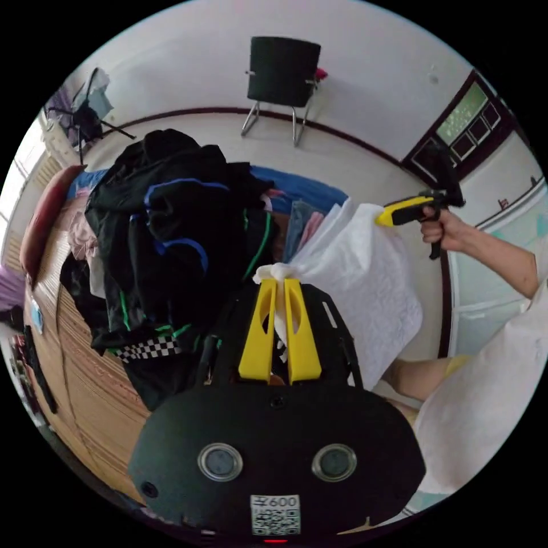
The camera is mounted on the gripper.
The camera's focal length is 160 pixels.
- Pixel (319, 210) — depth? Answer in a sentence.
- Pixel (319, 210) lies at roughly 0.420 m from the camera.
- Which is closest to the camera between pixel (180, 383) and pixel (198, 197)? Answer in a sentence.
- Between pixel (180, 383) and pixel (198, 197), the one closer to the camera is pixel (198, 197).
- Range to pixel (347, 160)? Answer in a sentence.
- The estimated depth of pixel (347, 160) from the camera is 1.518 m.
- Find the depth of pixel (343, 163). Answer in a sentence.
- Measured from the camera, pixel (343, 163) is 1.493 m away.
- In the actual world, pixel (304, 157) is how far from pixel (347, 160)? Answer in a sentence.
- In the real scene, pixel (304, 157) and pixel (347, 160) are separated by 0.580 m, point to point.
